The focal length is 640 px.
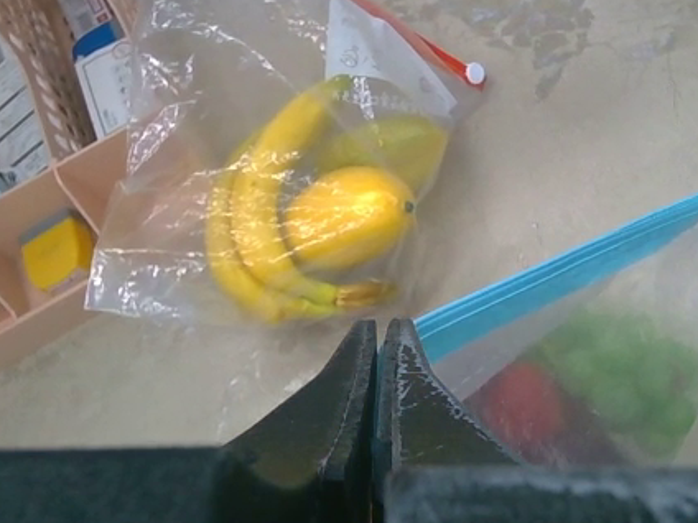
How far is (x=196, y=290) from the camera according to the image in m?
0.36

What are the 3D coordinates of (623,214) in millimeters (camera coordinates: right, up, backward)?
(188, 32, -421)

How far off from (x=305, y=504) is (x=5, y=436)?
511 mm

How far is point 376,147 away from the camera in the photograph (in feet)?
1.27

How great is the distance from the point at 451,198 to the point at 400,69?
0.10m

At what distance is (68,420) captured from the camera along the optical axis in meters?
0.47

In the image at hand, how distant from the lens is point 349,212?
0.37 metres

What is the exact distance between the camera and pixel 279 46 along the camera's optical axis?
350 mm

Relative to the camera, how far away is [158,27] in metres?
0.34

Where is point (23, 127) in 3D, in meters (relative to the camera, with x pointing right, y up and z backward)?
(-0.255, 0.106, -0.526)

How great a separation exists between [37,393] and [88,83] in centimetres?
24.2

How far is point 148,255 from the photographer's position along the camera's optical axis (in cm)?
35.0

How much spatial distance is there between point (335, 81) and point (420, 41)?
3.52 inches

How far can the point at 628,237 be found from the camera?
0.20 m

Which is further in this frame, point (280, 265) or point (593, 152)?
point (593, 152)

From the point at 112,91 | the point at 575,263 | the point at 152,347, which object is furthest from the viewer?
the point at 112,91

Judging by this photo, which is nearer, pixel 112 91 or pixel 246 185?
pixel 246 185

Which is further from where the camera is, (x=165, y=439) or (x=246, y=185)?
(x=165, y=439)

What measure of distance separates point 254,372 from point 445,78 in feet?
0.80

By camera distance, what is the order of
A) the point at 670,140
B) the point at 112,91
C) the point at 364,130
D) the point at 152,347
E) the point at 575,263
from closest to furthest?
the point at 575,263, the point at 364,130, the point at 670,140, the point at 152,347, the point at 112,91

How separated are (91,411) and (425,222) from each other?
26.9 centimetres

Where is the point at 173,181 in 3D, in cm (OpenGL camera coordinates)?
(-9.6, 4.4, -36.2)

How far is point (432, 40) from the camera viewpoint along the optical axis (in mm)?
512
